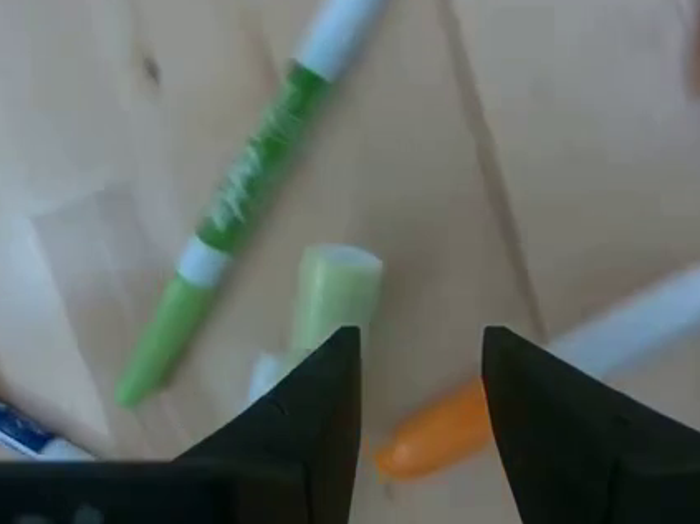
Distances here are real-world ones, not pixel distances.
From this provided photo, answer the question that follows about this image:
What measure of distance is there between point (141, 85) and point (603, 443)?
0.134 metres

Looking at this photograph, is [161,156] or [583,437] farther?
[161,156]

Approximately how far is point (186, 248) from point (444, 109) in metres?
0.077

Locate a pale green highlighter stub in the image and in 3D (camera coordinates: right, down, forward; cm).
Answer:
(335, 296), at (-0.3, 0.8, 12.6)

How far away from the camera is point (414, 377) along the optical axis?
0.133 metres

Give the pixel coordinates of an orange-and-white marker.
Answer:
(642,323)

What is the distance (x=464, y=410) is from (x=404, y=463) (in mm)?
20

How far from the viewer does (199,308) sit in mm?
144

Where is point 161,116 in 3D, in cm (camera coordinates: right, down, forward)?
(-4.9, -3.8, 14.1)

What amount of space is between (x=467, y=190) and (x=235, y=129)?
6.0cm

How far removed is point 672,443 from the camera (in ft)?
0.195

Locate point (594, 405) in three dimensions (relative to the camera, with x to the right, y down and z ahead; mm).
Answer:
(32, 19, 70)

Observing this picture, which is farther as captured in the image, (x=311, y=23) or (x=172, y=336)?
(x=172, y=336)

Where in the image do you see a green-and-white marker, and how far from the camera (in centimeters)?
[245,184], 12.9 centimeters

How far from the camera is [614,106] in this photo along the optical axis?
0.353ft

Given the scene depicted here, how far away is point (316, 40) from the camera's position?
0.118 metres

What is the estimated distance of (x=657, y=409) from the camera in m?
0.116

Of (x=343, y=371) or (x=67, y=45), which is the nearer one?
(x=343, y=371)

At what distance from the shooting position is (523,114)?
113 millimetres

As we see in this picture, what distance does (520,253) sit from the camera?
0.119 metres
